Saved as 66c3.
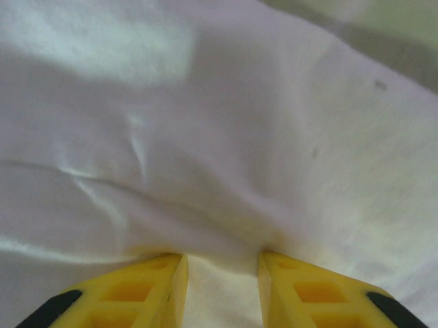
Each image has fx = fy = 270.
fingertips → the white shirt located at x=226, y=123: 4 centimeters
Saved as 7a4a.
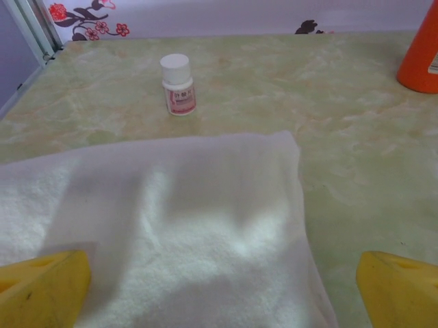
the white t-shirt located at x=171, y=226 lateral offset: 2 centimeters to the left
